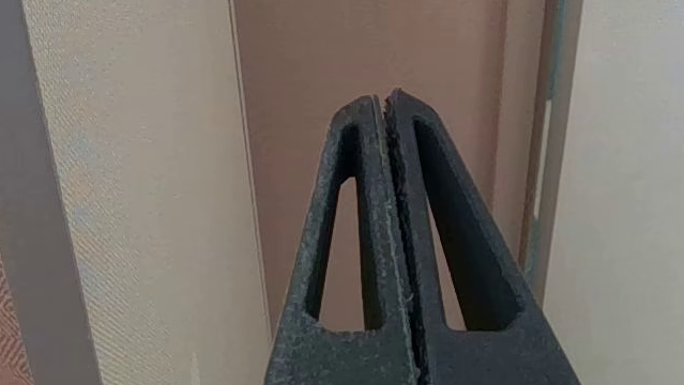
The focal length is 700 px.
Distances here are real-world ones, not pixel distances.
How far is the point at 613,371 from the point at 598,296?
0.386ft

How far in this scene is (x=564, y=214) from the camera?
0.687 metres

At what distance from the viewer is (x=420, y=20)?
0.609 m

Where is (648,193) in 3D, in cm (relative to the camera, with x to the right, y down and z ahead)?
(29.3, 0.0, 68.1)

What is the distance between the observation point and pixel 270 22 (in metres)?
0.598

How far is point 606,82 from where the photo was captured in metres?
0.614

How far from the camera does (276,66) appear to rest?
2.033 feet

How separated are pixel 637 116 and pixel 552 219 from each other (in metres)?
0.127

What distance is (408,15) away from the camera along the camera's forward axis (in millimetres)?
606

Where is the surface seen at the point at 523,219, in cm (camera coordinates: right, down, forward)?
(18.2, 2.7, 71.0)

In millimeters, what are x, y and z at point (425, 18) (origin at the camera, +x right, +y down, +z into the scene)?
(73, -153, 609)

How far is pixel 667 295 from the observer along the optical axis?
2.470 feet

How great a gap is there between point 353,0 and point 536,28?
0.534 ft

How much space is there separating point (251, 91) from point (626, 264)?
41.9 cm

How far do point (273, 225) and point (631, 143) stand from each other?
0.349 meters

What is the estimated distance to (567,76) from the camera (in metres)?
0.613

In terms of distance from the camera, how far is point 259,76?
2.042 feet
